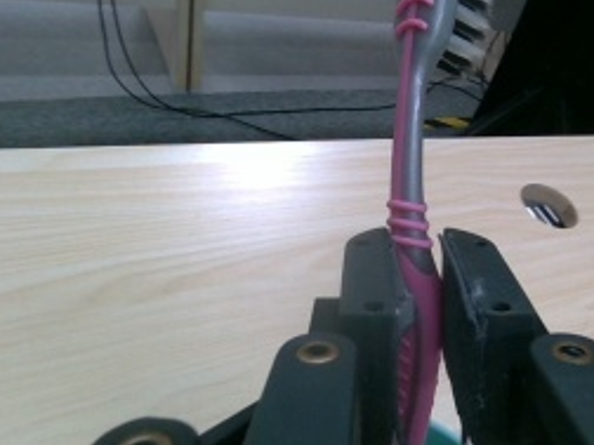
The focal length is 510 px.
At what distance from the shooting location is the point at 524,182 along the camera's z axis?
395mm

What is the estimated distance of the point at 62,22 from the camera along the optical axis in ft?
5.379

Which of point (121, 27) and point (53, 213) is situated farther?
point (121, 27)

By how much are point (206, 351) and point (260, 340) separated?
0.086 feet

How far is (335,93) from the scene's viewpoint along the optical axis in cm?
173.2

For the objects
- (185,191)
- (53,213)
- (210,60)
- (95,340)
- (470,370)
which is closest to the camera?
(470,370)

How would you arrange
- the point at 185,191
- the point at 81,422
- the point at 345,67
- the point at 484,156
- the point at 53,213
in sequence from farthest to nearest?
the point at 345,67
the point at 484,156
the point at 185,191
the point at 53,213
the point at 81,422

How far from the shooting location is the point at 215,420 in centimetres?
22.6

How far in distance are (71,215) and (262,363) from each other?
0.435 feet

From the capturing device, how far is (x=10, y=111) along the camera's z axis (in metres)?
1.352

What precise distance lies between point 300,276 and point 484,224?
14.6 cm

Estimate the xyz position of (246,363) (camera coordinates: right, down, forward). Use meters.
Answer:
(-0.023, 0.067, 0.247)

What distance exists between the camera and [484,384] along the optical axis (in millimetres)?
75

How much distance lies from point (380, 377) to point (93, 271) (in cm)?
22.3

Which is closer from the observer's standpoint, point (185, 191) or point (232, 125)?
point (185, 191)

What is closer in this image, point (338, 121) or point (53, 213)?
point (53, 213)

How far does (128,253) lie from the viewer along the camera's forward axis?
0.922ft

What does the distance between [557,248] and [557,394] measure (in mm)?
325

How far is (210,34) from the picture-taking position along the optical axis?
5.860ft

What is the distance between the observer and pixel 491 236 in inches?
13.45

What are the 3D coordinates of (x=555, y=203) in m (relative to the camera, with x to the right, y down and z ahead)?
(0.205, -0.015, 0.384)

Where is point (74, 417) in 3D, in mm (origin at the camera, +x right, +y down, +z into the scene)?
(-90, 80, 219)

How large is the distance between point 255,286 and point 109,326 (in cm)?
7.2
